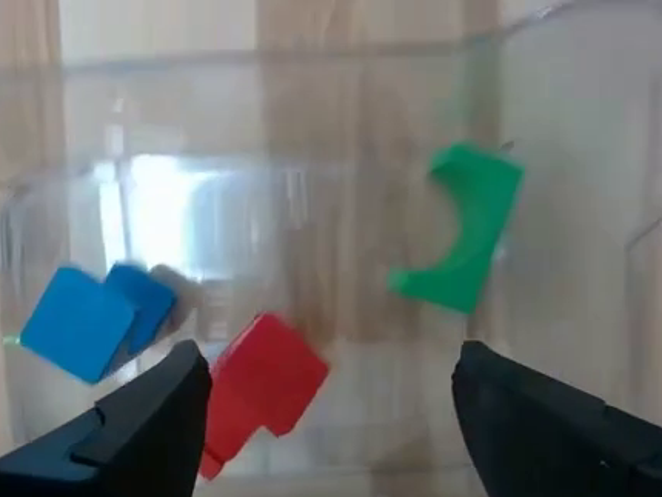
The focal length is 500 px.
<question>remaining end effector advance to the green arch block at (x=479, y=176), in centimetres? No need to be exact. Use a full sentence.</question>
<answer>Moving straight along its axis, the tool tip reaches the level of the green arch block at (x=479, y=176) after 9 centimetres.</answer>
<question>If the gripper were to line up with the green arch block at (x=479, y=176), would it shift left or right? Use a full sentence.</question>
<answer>From the hand's current position, the green arch block at (x=479, y=176) is to the right.</answer>
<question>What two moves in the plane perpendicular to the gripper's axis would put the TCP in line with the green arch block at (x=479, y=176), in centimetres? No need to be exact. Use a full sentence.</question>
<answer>To center the green arch block at (x=479, y=176) on the tool axis, the gripper moves 6 centimetres to the right and 3 centimetres up.</answer>
